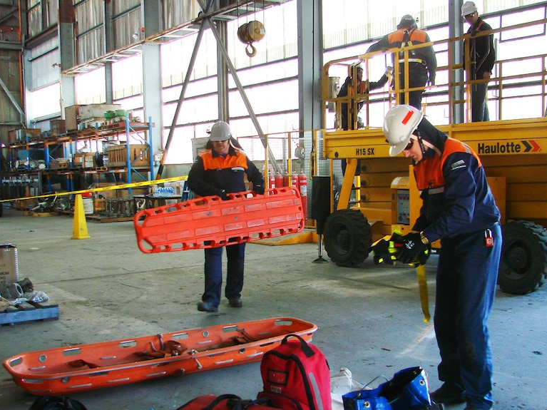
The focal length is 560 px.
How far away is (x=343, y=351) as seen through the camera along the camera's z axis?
174 inches

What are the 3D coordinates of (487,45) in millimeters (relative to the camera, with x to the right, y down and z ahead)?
(2709, -2023, 7129)

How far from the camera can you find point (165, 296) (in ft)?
21.3

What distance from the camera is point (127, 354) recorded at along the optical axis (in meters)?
4.13

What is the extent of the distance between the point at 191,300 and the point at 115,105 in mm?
17895

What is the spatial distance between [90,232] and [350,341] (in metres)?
10.6

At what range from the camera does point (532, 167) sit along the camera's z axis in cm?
701

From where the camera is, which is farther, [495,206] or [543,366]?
[543,366]

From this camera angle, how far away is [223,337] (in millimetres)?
4451

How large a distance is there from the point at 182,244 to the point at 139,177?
18.5 metres

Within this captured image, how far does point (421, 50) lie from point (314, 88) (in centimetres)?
808

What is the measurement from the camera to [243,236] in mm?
5303

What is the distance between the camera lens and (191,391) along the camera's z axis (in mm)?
3728

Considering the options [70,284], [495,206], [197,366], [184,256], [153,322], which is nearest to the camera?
[495,206]

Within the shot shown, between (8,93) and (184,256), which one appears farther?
(8,93)

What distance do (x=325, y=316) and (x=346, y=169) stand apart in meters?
3.87

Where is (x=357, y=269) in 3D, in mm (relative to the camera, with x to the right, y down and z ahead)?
(1206, 920, 8060)

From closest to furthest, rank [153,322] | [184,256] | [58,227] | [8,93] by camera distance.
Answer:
[153,322]
[184,256]
[58,227]
[8,93]

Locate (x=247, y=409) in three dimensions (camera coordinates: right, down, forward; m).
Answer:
(-0.13, 1.00, 2.75)

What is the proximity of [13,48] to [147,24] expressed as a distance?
15674 millimetres

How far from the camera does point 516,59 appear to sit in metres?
6.98

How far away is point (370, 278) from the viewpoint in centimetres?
738
